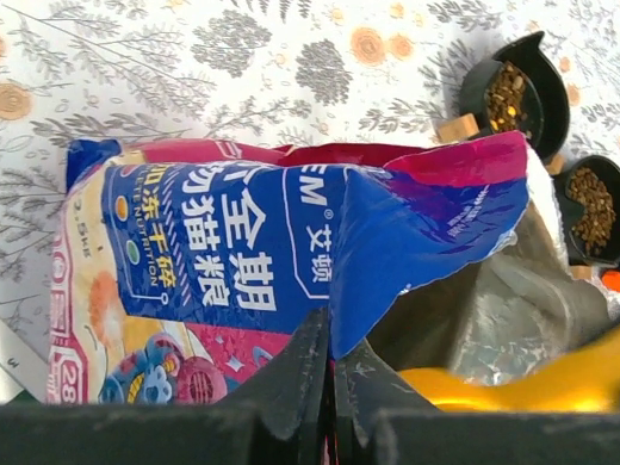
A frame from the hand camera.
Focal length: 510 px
How far from the camera would you say point column 532, row 128 is? [inches] Tell me briefly.
Point column 532, row 128 sits about 22.1 in away.

For this image, determine the depth of point column 19, row 131. [inches] Tell me briefly.
I'd say 15.1 in.

How far is point column 202, row 308 from where the picture was taken? [inches] Tell me briefly.
That's 7.6 in.

Let me know how far beyond point column 163, row 303 point column 487, row 69 sits along the viewing direction. [inches] Tell me briefly.
Roughly 11.9 in farther from the camera.

Work out how far point column 532, row 128 is from point column 487, row 69. [inches] Tell me briefly.
approx 3.9 in

